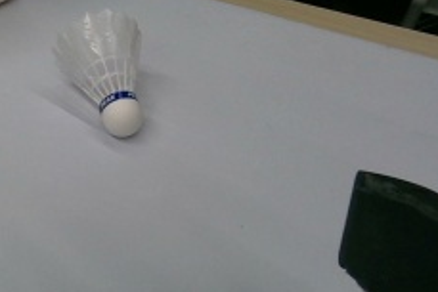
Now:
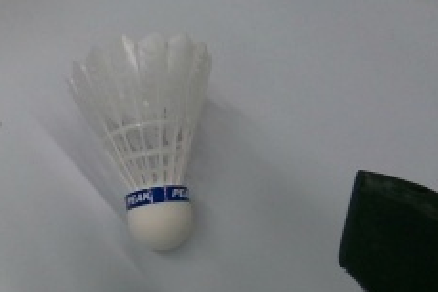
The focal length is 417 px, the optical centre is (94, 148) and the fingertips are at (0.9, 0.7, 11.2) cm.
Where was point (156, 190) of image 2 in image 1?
[116, 93]
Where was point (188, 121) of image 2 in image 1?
[130, 61]
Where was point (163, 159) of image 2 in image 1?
[119, 77]
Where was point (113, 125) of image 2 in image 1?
[86, 63]
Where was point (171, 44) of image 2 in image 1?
[115, 16]
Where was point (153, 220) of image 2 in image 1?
[115, 112]
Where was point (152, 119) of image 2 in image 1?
[109, 54]
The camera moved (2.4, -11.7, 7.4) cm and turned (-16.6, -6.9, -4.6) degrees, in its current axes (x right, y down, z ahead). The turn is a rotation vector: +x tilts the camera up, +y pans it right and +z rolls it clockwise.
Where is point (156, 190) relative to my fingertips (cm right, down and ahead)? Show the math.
In image 1: (116, 93)
Lens distortion: small
With the camera's turn undone = (116, 93) rotated by (16.6, 6.9, 4.6) degrees = (181, -36)
Parallax in y = -36 - 190 = -226 px
Pixels from centre = -36 - 148 = -184 px
Depth = (focal length · move down - pixels from centre · move ahead) / parallax = (417 · (-11.7) - (-184) · 7.4) / (-226) = (-4878.9 - (-1361.6)) / (-226) = -3517.3 / (-226) = 15.6 cm
Right of the camera = (x - centre x) · depth / focal length = (156 - 94) · 15.6 / 417 = 2.3 cm
Down from the camera = (y - centre y) · depth / focal length = (190 - 148) · 15.6 / 417 = 1.6 cm
From the fingertips = (right, down, depth) - fingertips = (2.3, 1.6, 15.6) - (0.9, 0.7, 11.2) = (1.4, 0.9, 4.4) cm
Between the fingers? no
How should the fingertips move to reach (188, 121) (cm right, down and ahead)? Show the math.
In image 1: (130, 61)
Lens distortion: small
With the camera's turn undone = (130, 61) rotated by (16.6, 6.9, 4.6) degrees = (202, -75)
Parallax in y = -75 - 121 = -196 px
Pixels from centre = -75 - 148 = -223 px
Depth = (focal length · move down - pixels from centre · move ahead) / parallax = (417 · (-11.7) - (-223) · 7.4) / (-196) = (-4878.9 - (-1650.2)) / (-196) = -3228.7 / (-196) = 16.5 cm
Right of the camera = (x - centre x) · depth / focal length = (188 - 94) · 16.5 / 417 = 3.7 cm
Down from the camera = (y - centre y) · depth / focal length = (121 - 148) · 16.5 / 417 = -1.1 cm
From the fingertips = (right, down, depth) - fingertips = (3.7, -1.1, 16.5) - (0.9, 0.7, 11.2) = (2.8, -1.8, 5.3) cm
Between the fingers? no
